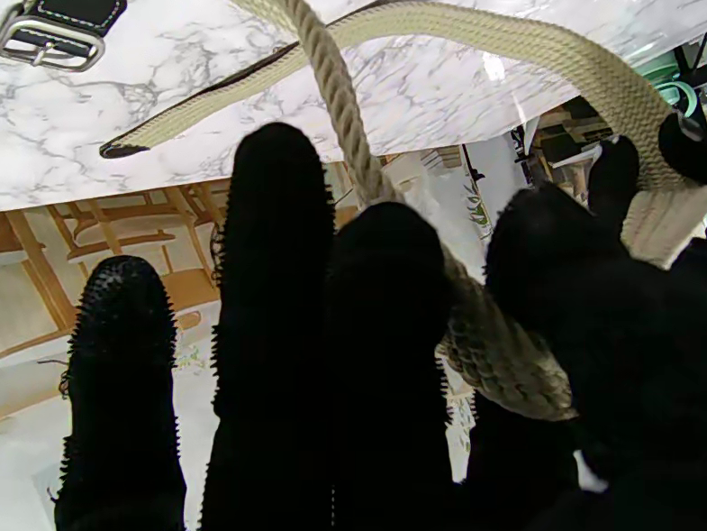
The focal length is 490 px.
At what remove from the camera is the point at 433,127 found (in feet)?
2.29

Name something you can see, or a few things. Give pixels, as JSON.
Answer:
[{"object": "belt", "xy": [339, 103]}]

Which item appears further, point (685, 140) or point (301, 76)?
point (301, 76)

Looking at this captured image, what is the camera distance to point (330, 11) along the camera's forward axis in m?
0.31

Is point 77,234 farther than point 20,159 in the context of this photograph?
Yes

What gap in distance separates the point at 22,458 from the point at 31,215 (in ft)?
0.92

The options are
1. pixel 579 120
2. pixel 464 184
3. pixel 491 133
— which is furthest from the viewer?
pixel 579 120

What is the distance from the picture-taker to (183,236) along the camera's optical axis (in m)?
0.76

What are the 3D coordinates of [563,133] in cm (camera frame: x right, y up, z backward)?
(104.5, 65.4, -239.7)

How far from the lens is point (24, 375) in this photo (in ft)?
1.80

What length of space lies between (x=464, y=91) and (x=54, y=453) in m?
0.61

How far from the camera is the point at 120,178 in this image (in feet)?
1.56

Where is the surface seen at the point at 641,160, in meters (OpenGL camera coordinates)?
(0.140, 0.051, -0.232)

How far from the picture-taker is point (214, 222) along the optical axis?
80.8 cm

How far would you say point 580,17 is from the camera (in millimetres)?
458

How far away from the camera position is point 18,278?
580mm

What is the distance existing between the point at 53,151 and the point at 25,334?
0.29m

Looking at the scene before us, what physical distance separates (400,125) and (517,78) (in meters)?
0.15
